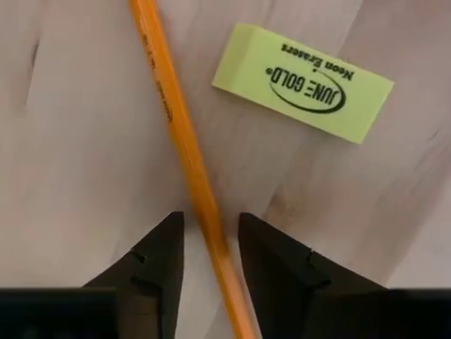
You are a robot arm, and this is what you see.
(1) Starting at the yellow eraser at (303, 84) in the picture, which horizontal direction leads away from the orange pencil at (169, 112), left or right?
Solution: right
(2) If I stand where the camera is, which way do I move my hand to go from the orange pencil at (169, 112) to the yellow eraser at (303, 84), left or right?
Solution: right
